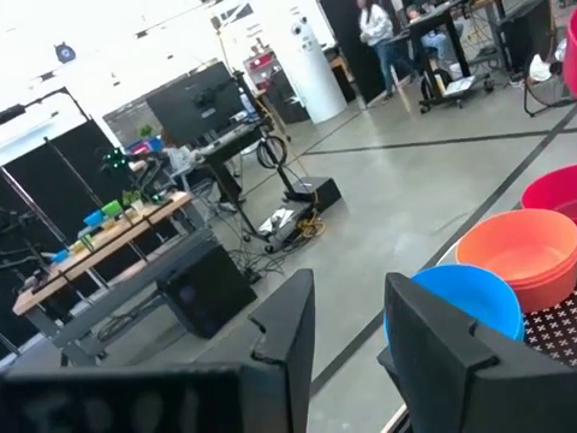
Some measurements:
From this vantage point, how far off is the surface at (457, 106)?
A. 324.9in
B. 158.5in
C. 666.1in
B. 158.5in

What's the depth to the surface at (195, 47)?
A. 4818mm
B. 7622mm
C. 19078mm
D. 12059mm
A. 4818mm

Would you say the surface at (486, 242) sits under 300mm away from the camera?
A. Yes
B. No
B. No

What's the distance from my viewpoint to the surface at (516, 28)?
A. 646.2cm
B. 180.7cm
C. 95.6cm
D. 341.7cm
D. 341.7cm

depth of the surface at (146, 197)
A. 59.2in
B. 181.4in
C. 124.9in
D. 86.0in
C. 124.9in

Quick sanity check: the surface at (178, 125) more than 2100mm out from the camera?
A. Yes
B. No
A. Yes

